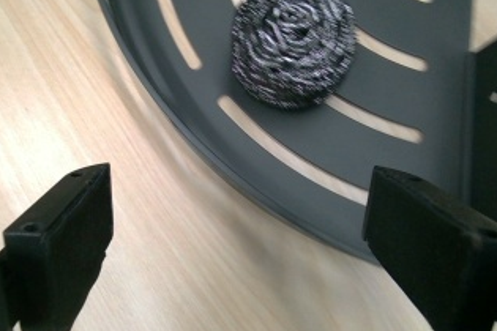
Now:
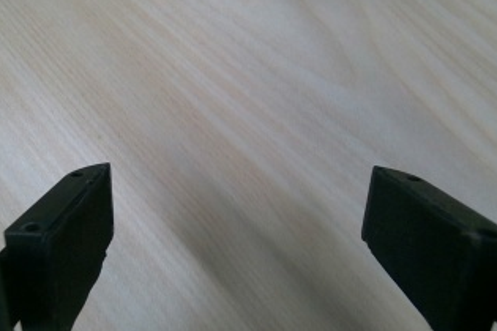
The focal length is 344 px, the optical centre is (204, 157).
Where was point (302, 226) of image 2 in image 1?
out of view
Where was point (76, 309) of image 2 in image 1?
on the gripper
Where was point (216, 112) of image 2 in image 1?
out of view
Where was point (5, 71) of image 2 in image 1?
hidden
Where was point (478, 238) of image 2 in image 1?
on the gripper
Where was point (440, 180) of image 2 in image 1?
out of view
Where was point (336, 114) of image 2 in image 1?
out of view
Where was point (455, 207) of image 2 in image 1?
on the gripper
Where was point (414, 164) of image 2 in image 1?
out of view
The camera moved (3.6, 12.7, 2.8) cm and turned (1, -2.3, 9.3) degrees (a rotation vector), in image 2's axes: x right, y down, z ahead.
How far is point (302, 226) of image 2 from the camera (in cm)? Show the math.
In image 1: out of view, so can't triangulate
Depth by eye ≈ 12.9 cm
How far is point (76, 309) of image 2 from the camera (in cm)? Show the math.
In image 1: it moves with the camera, so can't triangulate
Depth by eye ≈ 7.2 cm
